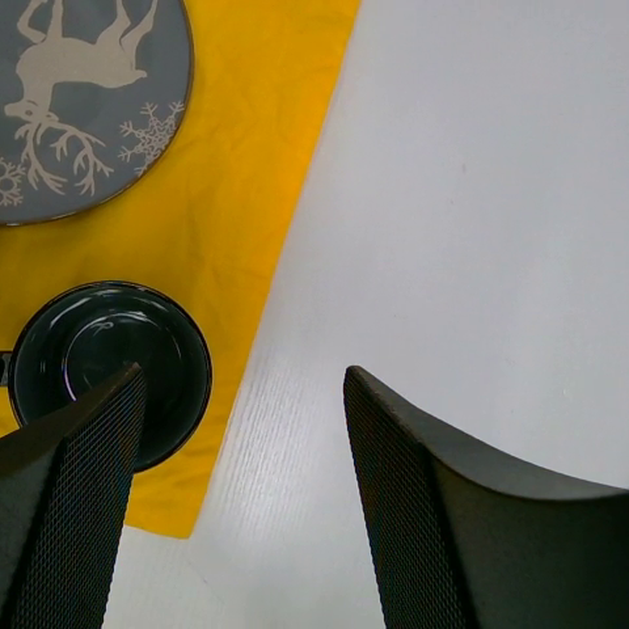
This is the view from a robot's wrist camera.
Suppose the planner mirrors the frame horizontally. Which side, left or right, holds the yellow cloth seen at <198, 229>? right
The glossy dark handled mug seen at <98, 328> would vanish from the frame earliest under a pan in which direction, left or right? right
